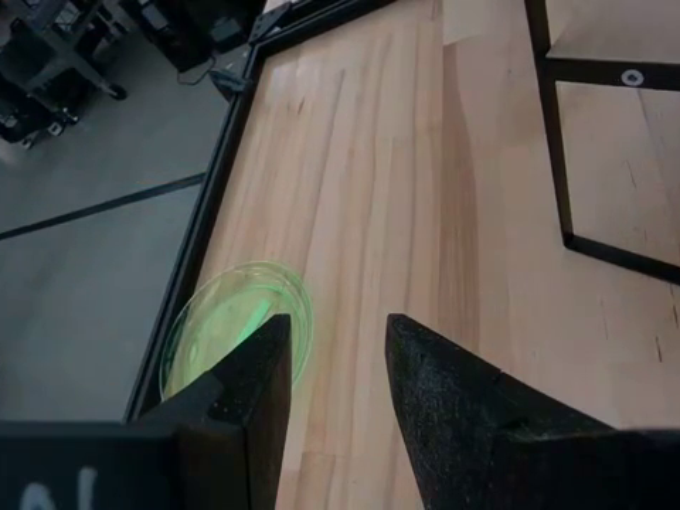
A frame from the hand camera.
Operator: From this vantage point, how far off is pixel x=156, y=160 (m)? Reply in plain English.
Robot: Relative to the camera, pixel x=156, y=160 sits at a depth of 2.53 m.
Operator: From pixel x=82, y=133, how far is pixel x=214, y=335 (m)? Reply in plain English.
Robot: The Euclidean distance from pixel x=82, y=133 to pixel x=214, y=335 measures 3.54 m.
Operator: How far is it from pixel x=676, y=427 over to pixel x=116, y=326 (m)? Reply in plain English.
Robot: The real-world distance between pixel x=676, y=427 and pixel x=116, y=326 is approximately 2.03 m.
Operator: How far apart, point to point, are pixel x=156, y=160 and pixel x=567, y=94 (m)? Reply in plain English.
Robot: Pixel x=567, y=94 lies at a distance from pixel x=156, y=160 of about 2.51 m.
Operator: Quick one: depth of pixel x=40, y=361 (m)? Reply in plain English.
Robot: Pixel x=40, y=361 appears at a camera distance of 2.03 m.
Operator: So how far away from us is pixel x=676, y=427 in this picture (m)? Reply in plain English.
Robot: Seen from the camera, pixel x=676, y=427 lies at a depth of 0.23 m.
Operator: Looking at this photo, is pixel x=116, y=326 farther from the camera than pixel x=567, y=94? Answer yes or no.
Robot: Yes
Operator: please estimate depth for pixel x=214, y=335
In m, please. Reply in plain English.
Robot: Looking through the camera, pixel x=214, y=335 is about 0.41 m away.
